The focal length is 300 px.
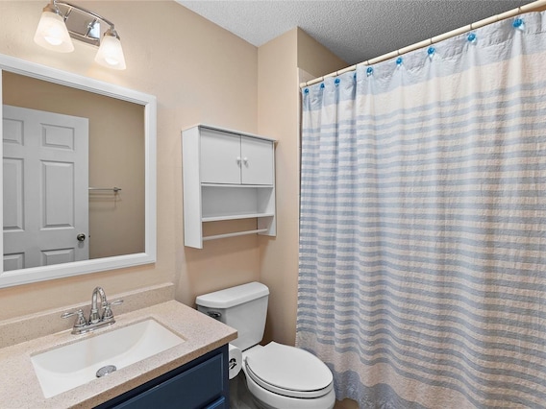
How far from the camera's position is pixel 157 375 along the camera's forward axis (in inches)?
38.8

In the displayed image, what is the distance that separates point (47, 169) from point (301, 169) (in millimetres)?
1295

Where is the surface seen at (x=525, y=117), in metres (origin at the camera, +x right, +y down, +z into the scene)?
(0.97, -0.34, 1.16)

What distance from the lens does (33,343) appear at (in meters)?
1.13

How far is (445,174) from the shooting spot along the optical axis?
135 cm

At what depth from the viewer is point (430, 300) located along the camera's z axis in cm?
138

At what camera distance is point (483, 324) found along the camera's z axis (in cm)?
123

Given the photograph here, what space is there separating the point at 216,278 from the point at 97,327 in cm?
72

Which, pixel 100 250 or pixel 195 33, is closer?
pixel 100 250

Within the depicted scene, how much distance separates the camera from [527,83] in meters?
1.15

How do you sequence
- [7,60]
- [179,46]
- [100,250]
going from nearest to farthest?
[7,60] → [100,250] → [179,46]

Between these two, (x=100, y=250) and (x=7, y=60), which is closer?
(x=7, y=60)

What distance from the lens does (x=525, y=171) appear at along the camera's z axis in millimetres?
1164

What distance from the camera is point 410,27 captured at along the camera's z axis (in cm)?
190

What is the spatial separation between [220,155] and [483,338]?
4.94ft

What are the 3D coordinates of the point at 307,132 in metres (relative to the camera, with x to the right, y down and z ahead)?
(0.21, -0.45, 1.84)

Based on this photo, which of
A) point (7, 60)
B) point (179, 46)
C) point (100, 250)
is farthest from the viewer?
point (179, 46)

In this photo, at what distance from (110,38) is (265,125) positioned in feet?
3.40

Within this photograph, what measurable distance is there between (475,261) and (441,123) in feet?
2.03

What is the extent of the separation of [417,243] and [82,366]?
1.54 meters

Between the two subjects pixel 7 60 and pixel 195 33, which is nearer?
pixel 7 60

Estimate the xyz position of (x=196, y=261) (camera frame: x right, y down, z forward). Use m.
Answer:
(-0.45, 0.34, 1.74)

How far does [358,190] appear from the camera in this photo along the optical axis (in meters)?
1.59
